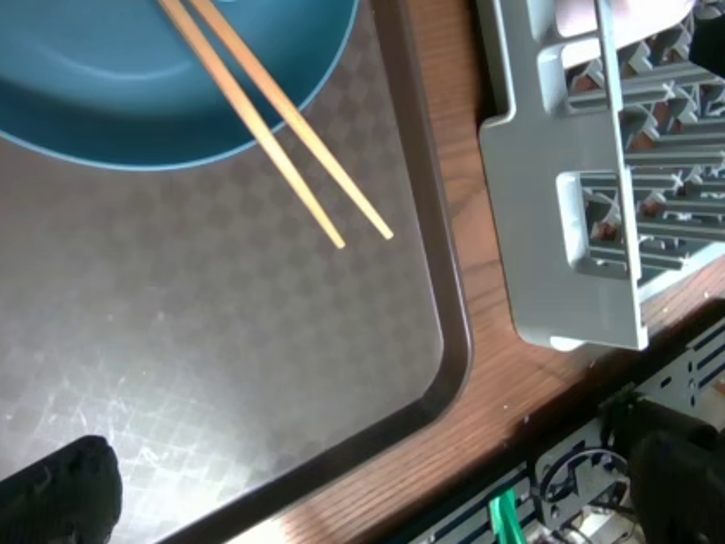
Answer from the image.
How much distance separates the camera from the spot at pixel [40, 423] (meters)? 0.263 m
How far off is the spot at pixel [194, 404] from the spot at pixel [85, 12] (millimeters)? 194 mm
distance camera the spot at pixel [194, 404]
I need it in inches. 11.7 in
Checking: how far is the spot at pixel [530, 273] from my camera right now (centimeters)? 37.6 cm
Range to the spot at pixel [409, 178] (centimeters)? 34.4 cm
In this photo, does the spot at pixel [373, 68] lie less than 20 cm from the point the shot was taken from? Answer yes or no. no
